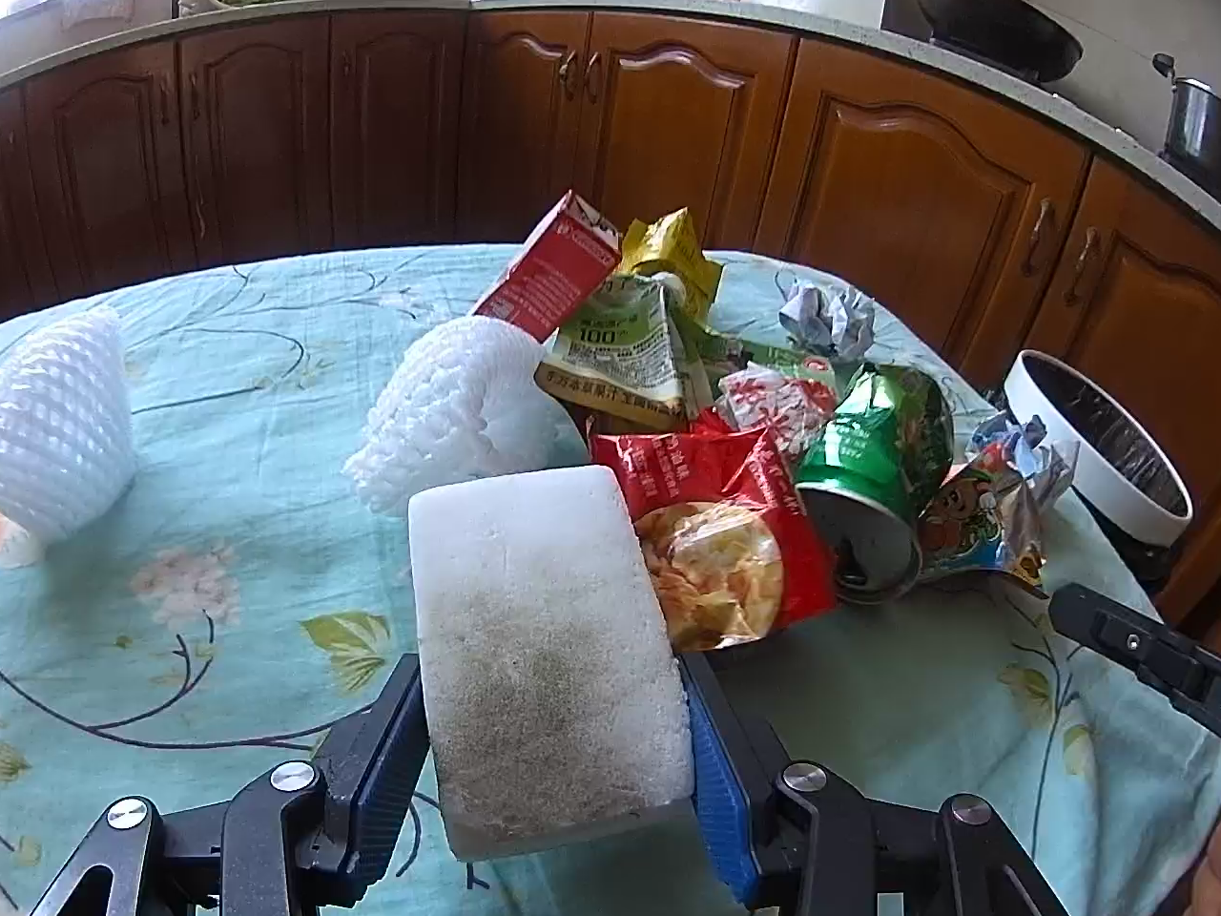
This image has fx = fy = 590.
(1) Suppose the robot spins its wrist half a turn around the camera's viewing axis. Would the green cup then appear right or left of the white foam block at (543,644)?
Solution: left
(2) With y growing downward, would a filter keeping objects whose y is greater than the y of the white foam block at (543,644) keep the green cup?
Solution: no
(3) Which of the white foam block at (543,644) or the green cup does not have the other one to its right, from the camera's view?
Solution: the green cup
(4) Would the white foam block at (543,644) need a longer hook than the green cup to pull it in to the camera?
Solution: no
